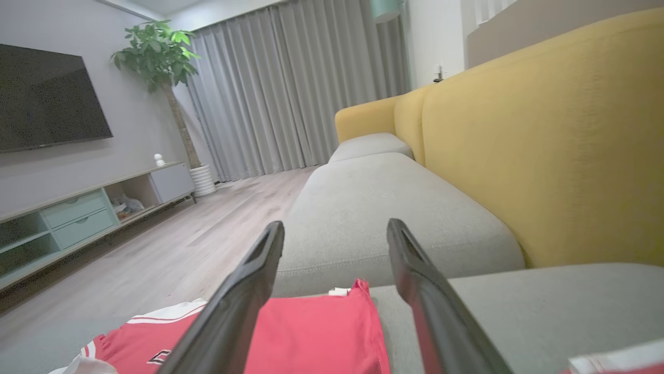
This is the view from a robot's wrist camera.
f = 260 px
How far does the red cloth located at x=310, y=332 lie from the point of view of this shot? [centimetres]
29.1
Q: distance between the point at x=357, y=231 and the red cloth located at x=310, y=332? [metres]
0.318
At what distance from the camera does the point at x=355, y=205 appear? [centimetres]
72.0
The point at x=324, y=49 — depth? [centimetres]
320.4
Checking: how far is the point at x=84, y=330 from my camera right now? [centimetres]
41.5
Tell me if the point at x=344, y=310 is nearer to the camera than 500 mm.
Yes.
